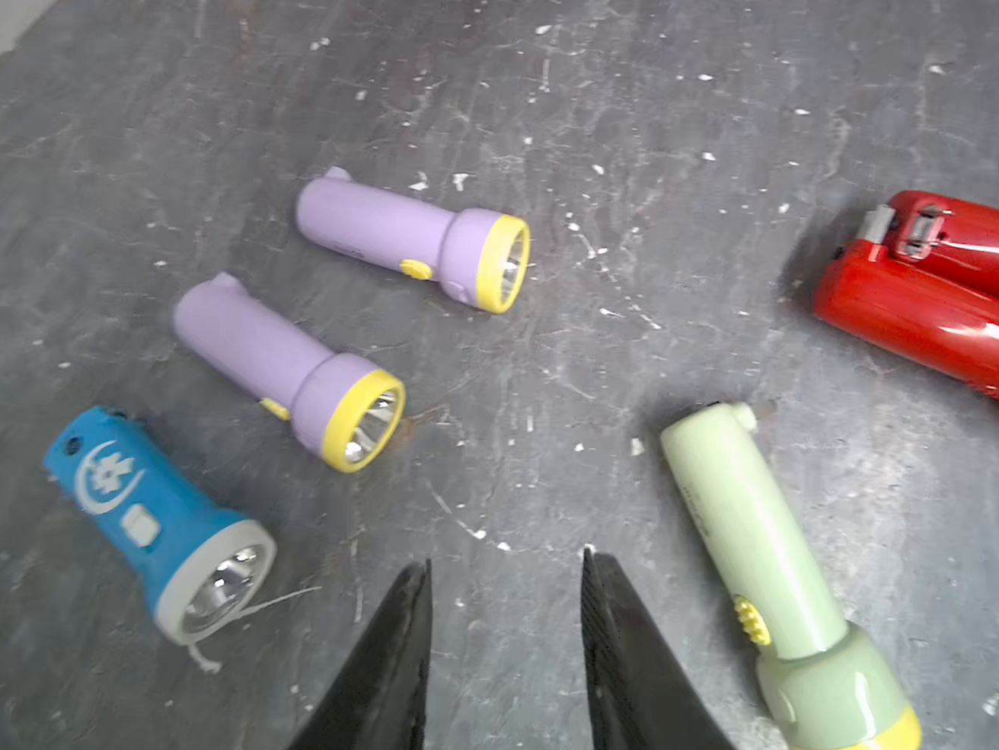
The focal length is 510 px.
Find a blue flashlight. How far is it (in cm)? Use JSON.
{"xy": [198, 550], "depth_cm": 21.4}
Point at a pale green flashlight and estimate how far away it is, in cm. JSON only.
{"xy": [842, 709], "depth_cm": 17.7}
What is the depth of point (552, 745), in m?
0.216
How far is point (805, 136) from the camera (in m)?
0.287
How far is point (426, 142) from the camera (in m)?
0.314
